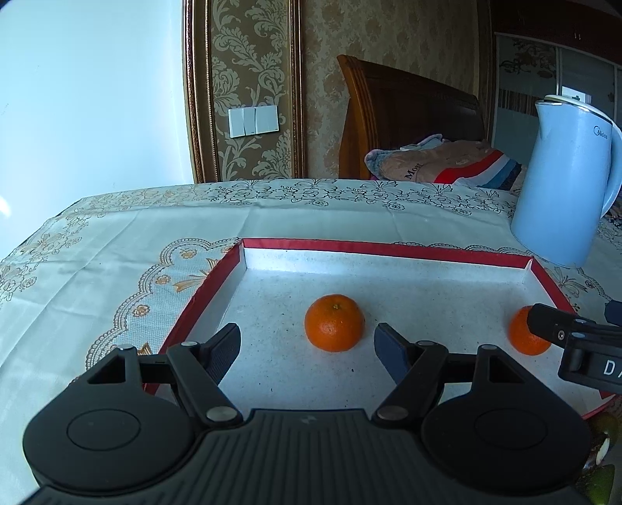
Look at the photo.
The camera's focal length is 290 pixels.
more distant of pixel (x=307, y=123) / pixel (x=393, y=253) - Pixel (x=307, y=123).
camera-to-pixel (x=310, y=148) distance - 1086 mm.
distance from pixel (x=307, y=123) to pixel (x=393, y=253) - 909 mm.
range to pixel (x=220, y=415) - 59 mm.
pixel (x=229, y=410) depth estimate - 61 mm.
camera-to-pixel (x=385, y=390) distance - 176 mm.
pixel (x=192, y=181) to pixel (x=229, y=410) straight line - 835 mm.
